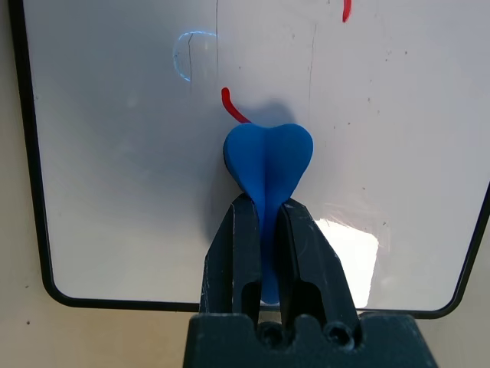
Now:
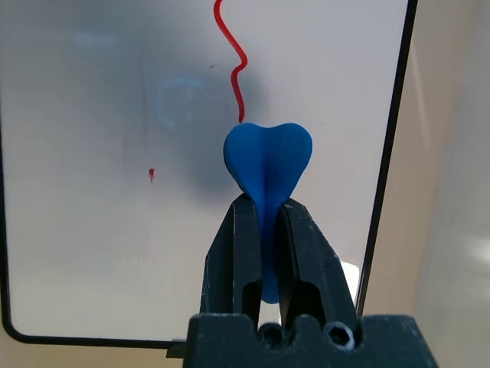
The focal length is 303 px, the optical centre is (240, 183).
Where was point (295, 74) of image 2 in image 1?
out of view
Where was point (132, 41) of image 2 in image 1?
out of view
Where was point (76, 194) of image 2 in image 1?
[122, 115]
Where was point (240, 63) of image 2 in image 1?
out of view
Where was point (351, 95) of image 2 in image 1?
out of view
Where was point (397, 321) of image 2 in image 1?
on the gripper
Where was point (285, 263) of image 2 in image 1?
on the gripper
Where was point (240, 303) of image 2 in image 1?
on the gripper
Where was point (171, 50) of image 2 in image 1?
out of view
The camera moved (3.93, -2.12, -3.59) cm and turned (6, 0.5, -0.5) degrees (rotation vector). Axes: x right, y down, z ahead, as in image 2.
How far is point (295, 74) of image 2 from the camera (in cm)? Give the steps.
Same point in image 1: out of view, so can't triangulate
Depth: about 15.8 cm
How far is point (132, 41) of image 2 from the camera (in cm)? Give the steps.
Same point in image 1: out of view, so can't triangulate
Depth: about 15.1 cm
